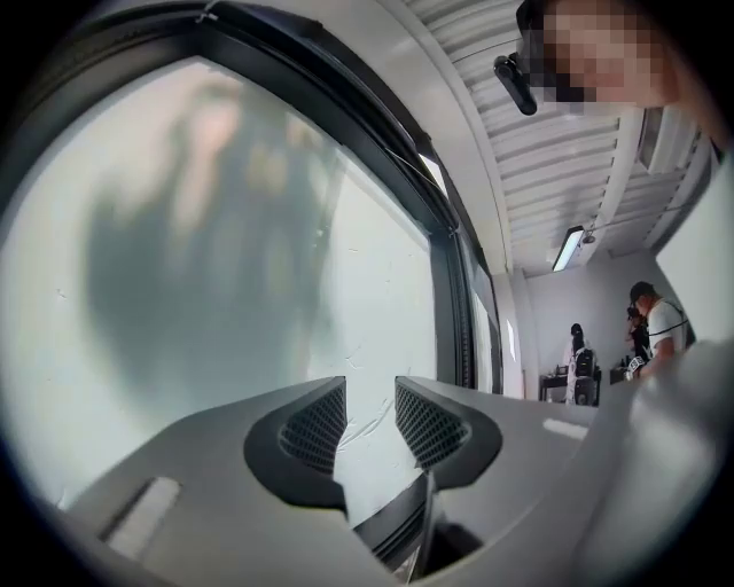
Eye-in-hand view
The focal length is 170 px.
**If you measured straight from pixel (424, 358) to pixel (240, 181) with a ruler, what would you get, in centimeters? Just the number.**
48.3

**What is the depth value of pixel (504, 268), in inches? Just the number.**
98.5

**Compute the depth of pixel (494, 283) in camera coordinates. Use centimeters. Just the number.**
258.8

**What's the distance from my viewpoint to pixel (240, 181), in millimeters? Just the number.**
158

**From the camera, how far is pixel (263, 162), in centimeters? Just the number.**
18.2

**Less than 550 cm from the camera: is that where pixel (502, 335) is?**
Yes.

